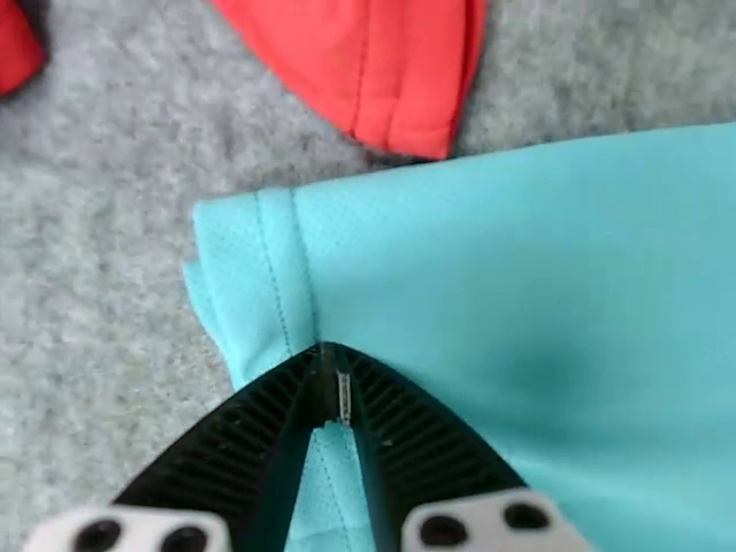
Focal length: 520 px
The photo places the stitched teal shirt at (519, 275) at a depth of 11 cm.
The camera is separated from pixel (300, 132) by 11 cm.
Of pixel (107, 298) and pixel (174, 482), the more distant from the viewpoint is pixel (107, 298).
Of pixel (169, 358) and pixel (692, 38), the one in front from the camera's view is pixel (692, 38).
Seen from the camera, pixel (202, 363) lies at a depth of 12 cm.
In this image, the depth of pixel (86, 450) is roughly 13 cm.
